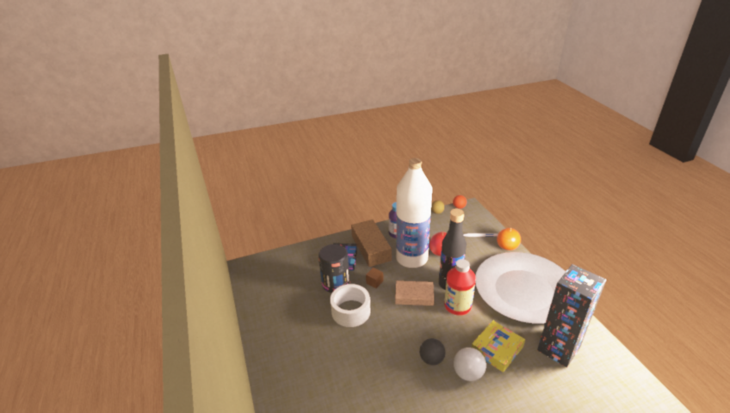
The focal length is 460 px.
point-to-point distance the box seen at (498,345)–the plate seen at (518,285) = 0.228 meters
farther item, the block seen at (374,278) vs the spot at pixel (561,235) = the spot at pixel (561,235)
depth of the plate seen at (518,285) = 1.196 meters
